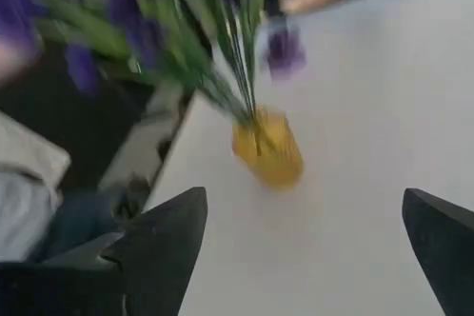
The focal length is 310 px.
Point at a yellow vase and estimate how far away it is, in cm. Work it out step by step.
Position in the image: (266, 148)
Edges: (243, 159), (294, 139)
Size in the image = √((294 − 243)² + (159 − 139)²) = 55 px
Actual size ≈ 6.5 cm
Distance = focal length × actual size / size in the image = 310 × 6.5 / 55 = 36.6 cm
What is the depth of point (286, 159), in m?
0.36
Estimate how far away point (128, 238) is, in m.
0.07
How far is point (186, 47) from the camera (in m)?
0.23
